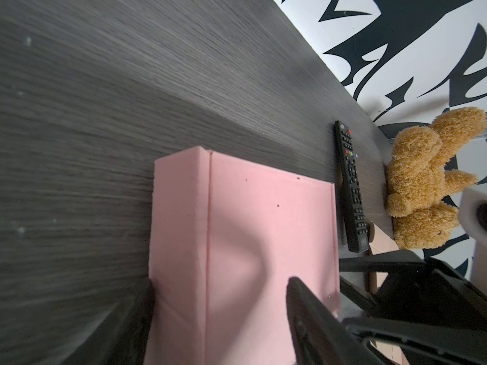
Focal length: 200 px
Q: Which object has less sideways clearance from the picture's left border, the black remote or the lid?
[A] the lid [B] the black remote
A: [A]
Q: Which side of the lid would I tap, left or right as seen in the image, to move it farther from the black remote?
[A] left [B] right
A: [B]
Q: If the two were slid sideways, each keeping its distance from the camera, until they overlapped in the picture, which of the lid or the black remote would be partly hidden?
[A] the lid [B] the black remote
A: [B]
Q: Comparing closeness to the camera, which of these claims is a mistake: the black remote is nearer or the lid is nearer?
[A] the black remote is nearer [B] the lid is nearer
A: [A]
